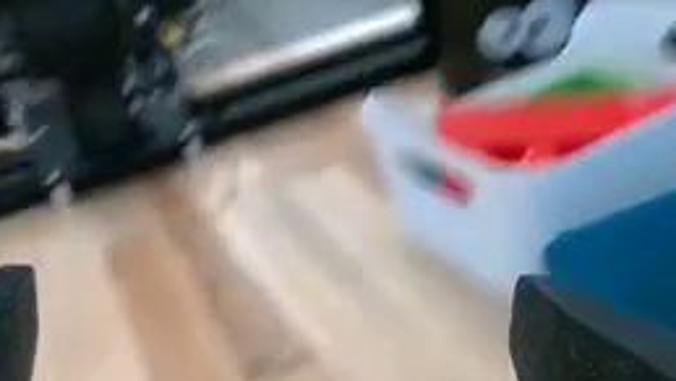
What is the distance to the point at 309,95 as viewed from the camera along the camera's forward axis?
0.696 meters

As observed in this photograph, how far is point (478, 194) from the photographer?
0.409m

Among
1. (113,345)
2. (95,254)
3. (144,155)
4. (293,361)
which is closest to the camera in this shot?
(293,361)

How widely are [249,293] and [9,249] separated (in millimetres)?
205

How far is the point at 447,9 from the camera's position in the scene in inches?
24.59

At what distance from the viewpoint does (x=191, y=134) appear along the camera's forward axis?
646 millimetres

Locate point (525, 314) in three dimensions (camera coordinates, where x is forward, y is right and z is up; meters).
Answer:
(0.109, 0.022, -0.015)

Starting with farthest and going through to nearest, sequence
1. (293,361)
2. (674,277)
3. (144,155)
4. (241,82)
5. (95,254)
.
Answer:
(241,82), (144,155), (95,254), (293,361), (674,277)

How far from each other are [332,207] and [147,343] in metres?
0.157

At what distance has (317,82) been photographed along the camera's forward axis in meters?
0.704

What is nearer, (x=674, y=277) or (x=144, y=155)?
(x=674, y=277)

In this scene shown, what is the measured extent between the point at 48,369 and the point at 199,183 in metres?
0.206

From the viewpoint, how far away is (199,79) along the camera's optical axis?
74.1 cm

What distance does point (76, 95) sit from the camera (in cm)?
62.6

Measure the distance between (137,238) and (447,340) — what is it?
0.234 m

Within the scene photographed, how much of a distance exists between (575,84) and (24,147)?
1.443ft

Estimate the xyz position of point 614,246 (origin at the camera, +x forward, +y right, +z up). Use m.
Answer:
(0.362, 0.108, -0.022)

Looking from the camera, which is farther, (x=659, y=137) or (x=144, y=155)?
(x=144, y=155)

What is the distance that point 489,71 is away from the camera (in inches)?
24.73

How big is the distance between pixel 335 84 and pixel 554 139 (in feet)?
0.967

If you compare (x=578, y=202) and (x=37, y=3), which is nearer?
(x=578, y=202)

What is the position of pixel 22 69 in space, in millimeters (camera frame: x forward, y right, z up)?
(602, -234, 90)

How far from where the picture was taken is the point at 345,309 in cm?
45.3
